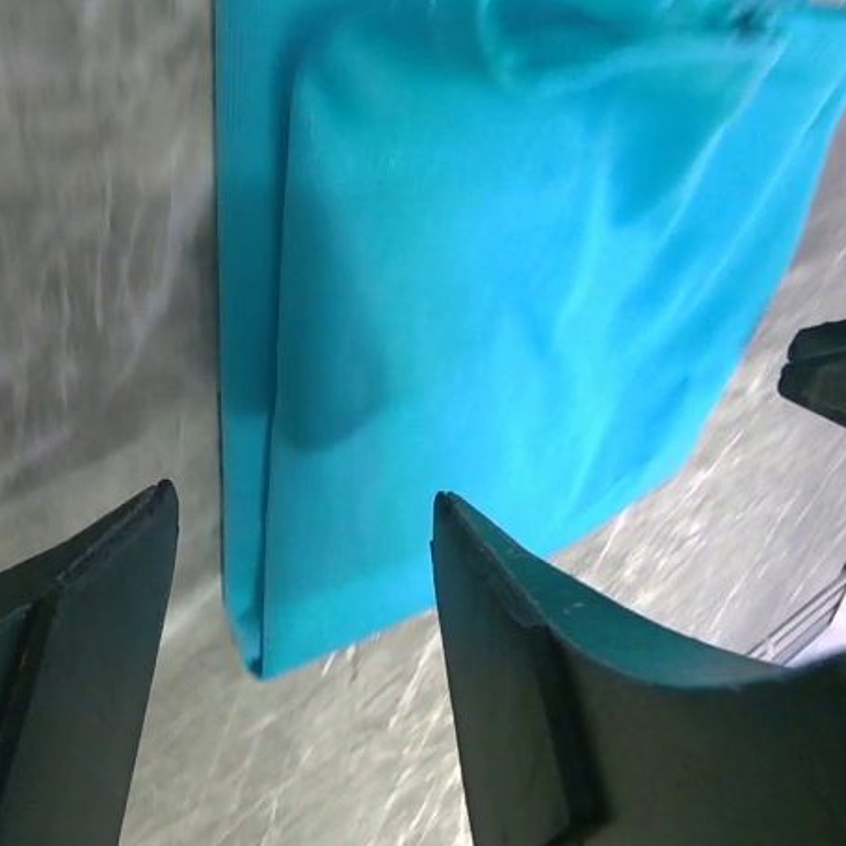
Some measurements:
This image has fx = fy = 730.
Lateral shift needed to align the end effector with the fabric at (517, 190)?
2.0 in to the right
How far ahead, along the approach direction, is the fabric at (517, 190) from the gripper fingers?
3.2 in
